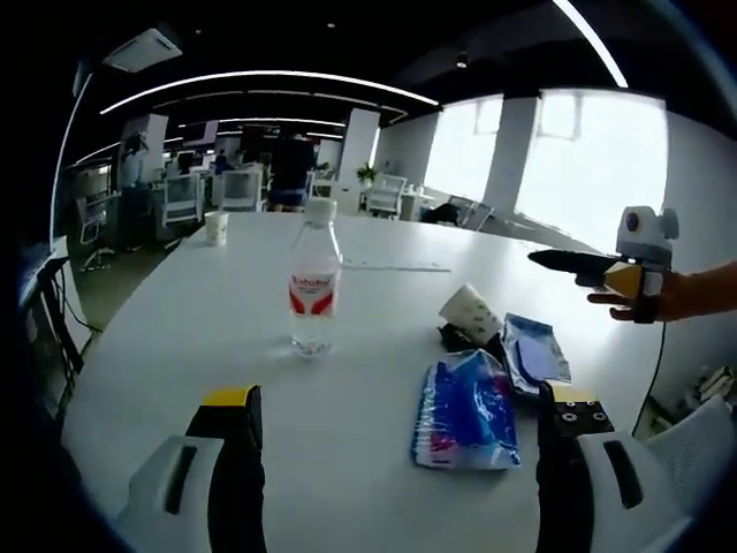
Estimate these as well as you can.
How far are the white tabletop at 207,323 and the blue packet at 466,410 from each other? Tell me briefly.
Straight line: 34 cm.

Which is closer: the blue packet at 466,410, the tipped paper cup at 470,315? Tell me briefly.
Should be the blue packet.

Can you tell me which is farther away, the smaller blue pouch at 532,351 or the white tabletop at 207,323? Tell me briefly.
The smaller blue pouch, I'd say.

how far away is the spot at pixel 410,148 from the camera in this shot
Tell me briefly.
About 468 cm.

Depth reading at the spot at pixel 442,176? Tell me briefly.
390 cm or so.

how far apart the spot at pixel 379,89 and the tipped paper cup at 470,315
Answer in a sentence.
The distance is about 518 cm.

